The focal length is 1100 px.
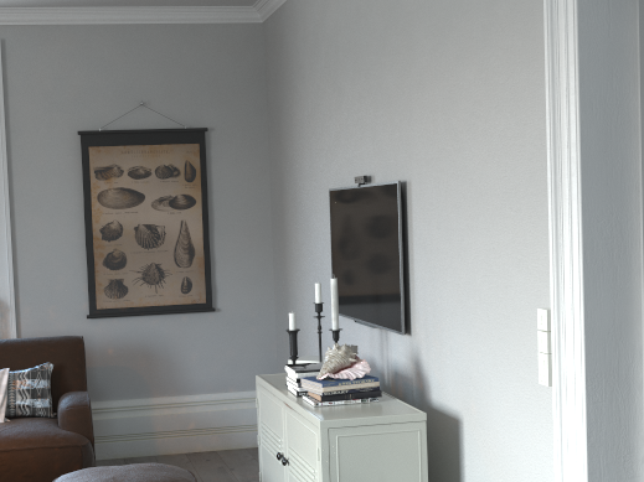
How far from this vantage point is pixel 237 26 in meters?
6.84

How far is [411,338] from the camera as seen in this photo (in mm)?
4367

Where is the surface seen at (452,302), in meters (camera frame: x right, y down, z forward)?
(0.46, 0.22, 3.92)

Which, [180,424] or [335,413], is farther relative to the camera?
[180,424]

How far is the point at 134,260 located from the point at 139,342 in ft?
1.67

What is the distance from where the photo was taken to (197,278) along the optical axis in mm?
6762

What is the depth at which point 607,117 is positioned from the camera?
2960 millimetres

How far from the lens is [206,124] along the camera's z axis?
680cm

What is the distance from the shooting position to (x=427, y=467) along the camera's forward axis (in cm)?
381

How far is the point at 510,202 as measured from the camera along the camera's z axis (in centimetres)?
341

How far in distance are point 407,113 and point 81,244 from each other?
9.75ft

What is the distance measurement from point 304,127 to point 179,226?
4.00 feet

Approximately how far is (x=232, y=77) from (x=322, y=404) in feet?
10.8

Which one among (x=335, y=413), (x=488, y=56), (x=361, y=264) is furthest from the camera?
(x=361, y=264)

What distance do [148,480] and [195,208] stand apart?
2741 mm

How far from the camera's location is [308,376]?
13.8 ft

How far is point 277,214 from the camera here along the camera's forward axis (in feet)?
22.1

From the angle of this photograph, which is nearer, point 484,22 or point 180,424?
point 484,22

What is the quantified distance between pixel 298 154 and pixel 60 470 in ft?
7.02

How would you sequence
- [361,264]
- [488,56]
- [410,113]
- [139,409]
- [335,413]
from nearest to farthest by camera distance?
[488,56] < [335,413] < [410,113] < [361,264] < [139,409]

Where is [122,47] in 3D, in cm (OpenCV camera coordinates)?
(-121, -117, 666)

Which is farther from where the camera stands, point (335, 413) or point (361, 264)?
point (361, 264)

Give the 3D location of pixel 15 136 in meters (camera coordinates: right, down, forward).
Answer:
(-1.83, -0.62, 6.51)
